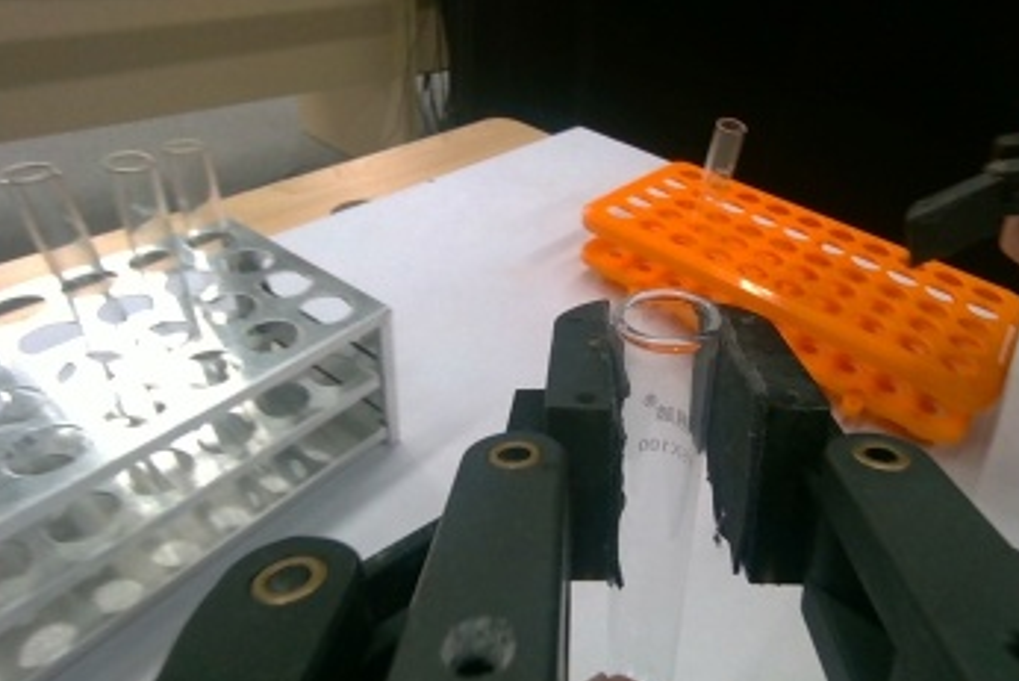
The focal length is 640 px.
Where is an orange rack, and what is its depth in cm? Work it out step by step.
Pixel: (902, 331)
Edge pixels: (584, 214), (1001, 383)
Size in the image = √((1001 − 584)² + (383 − 214)²) = 450 px
Physical size ≈ 23.9 cm
Depth = focal length × physical size ÷ size in the image = 640 × 23.9 ÷ 450 = 34.0 cm
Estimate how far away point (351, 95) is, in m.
1.909
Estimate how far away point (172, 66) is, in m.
1.347
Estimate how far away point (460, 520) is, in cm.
6.3
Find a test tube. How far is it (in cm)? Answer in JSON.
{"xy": [33, 181], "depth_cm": 20.8}
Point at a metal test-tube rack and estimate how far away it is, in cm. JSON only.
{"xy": [178, 390], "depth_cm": 19.9}
